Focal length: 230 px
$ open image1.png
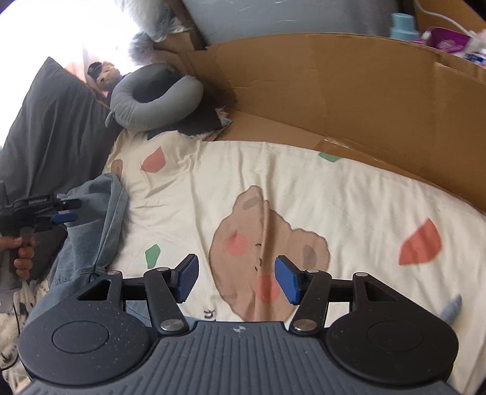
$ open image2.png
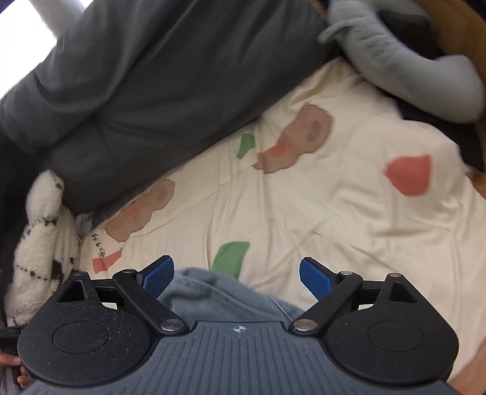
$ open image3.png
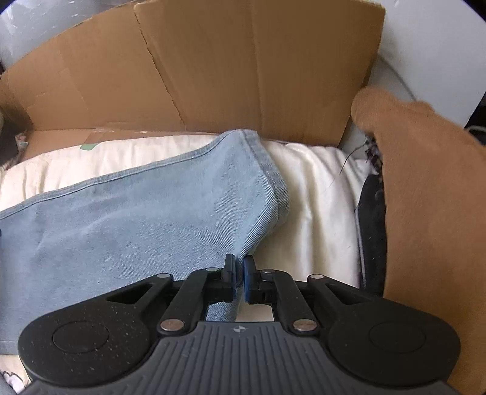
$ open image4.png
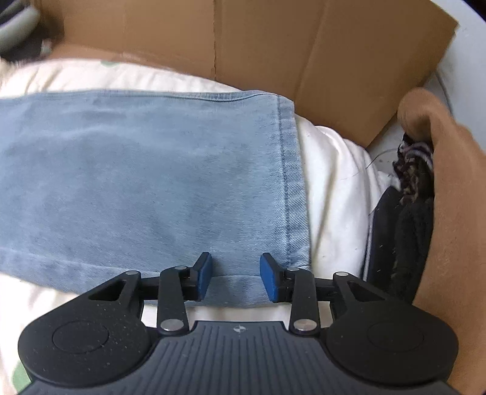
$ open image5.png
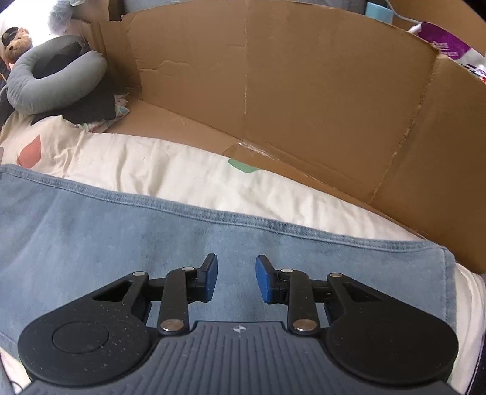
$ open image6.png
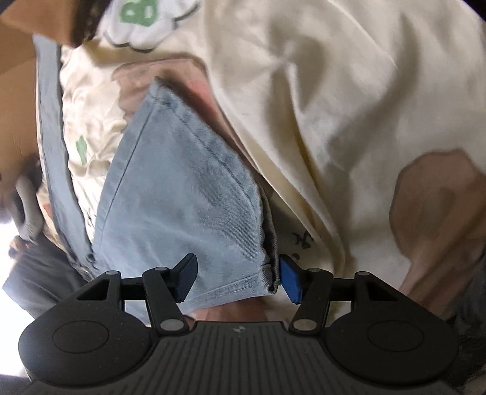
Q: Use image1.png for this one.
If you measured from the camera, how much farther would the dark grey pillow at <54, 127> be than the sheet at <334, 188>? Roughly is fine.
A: 6 in
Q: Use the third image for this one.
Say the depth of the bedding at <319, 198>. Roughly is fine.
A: 9 in
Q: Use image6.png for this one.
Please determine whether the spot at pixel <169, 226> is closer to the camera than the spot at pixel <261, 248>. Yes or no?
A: no
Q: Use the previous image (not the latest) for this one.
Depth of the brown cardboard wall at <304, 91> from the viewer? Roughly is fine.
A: 9 in
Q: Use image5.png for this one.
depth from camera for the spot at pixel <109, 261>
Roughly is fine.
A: 8 in
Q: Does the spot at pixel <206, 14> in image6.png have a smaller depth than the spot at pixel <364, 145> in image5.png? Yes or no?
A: yes
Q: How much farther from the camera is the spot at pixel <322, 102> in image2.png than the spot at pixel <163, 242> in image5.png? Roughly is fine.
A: 3 in
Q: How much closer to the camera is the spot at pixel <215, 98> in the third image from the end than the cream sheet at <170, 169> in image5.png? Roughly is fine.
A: 2 in
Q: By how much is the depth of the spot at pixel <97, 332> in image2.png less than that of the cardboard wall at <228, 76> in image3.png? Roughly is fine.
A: 6 in
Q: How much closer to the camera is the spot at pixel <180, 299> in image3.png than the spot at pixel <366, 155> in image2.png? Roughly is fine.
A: 7 in
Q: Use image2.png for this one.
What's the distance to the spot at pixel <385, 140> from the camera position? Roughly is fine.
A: 10 in
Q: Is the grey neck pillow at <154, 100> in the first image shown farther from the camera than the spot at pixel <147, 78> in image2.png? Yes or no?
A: yes
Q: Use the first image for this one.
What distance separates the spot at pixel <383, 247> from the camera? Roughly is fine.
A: 10 in
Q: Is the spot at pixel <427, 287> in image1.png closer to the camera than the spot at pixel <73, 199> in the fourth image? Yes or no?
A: no
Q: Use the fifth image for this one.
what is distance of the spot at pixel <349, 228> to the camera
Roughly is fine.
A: 9 in
